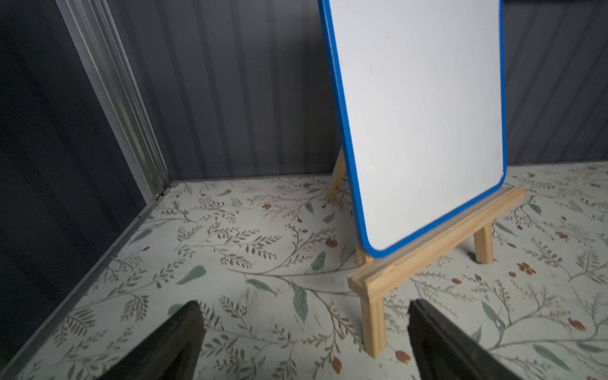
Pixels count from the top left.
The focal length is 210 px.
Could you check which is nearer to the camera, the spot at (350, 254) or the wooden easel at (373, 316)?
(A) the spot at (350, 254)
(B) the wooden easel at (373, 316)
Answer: B
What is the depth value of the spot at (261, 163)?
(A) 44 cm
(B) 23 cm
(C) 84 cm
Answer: A
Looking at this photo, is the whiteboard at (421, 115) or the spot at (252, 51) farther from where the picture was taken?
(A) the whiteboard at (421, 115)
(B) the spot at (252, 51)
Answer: B
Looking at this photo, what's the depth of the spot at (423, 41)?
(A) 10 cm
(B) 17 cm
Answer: B
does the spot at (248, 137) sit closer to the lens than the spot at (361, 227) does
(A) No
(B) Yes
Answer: A
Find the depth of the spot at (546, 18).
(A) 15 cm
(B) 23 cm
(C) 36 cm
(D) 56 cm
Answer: C
